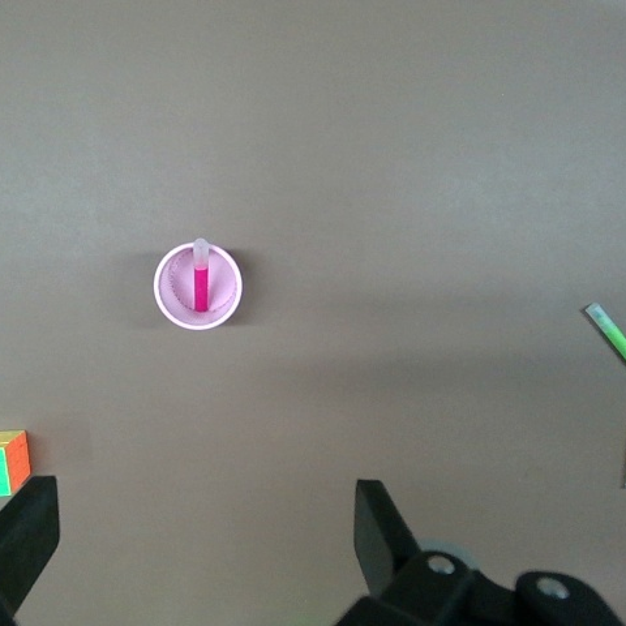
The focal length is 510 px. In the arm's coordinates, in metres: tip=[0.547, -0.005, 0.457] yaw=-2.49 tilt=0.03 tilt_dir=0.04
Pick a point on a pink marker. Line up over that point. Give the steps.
Pink marker: pixel (201, 247)
Where the gripper would land: (239, 341)
Offset right in the picture: about -0.033 m
Offset up in the picture: about 0.108 m
Picture right, in the arm's axes = (cos(yaw), sin(yaw)) = (cos(-2.49), sin(-2.49)) = (-0.795, -0.606)
Picture up, in the arm's axes = (-sin(yaw), cos(yaw)) = (0.606, -0.795)
Move = offset right * picture right + offset up * picture up = -0.033 * (-0.795, -0.606) + 0.108 * (0.606, -0.795) = (0.092, -0.066) m
Goal = tip + move = (0.547, -0.005) + (0.092, -0.066) = (0.639, -0.071) m
Length of the move = sqrt(0.092^2 + (-0.066)^2) = 0.113 m
Already lined up (within 0.02 m)? 0.113 >= 0.02, so no
